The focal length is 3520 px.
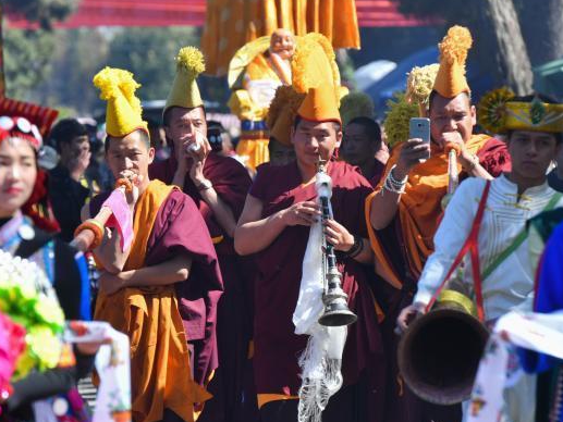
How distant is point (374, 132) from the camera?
1992 centimetres

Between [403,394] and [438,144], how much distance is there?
50.9 inches

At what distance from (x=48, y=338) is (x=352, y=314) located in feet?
20.0

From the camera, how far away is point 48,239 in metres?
11.5

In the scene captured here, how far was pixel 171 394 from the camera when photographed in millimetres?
16512

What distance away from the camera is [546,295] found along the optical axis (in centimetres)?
1131

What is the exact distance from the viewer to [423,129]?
16.5 metres

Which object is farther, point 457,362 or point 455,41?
point 455,41

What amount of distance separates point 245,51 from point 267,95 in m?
1.51

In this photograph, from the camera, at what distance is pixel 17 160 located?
11.3 meters

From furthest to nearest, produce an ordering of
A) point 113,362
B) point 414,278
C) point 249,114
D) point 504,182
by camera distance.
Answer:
point 249,114 > point 414,278 > point 504,182 > point 113,362

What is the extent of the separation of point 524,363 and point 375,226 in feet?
19.3

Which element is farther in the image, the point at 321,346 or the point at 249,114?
the point at 249,114

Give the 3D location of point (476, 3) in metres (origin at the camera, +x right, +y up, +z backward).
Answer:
(2.81, 2.99, -50.67)

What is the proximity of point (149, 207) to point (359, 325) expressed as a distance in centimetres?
147

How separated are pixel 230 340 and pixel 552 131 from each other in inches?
213

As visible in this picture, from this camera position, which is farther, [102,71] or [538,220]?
[102,71]

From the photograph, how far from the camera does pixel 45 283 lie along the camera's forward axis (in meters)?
11.2

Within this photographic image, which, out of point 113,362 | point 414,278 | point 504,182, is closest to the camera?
point 113,362

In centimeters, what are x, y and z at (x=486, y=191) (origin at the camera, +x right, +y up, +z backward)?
(83, 8, -1424)

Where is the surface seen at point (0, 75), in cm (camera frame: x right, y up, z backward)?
(-199, 96, -2498)

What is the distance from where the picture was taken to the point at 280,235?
17.5m

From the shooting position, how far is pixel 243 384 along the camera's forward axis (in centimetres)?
1936
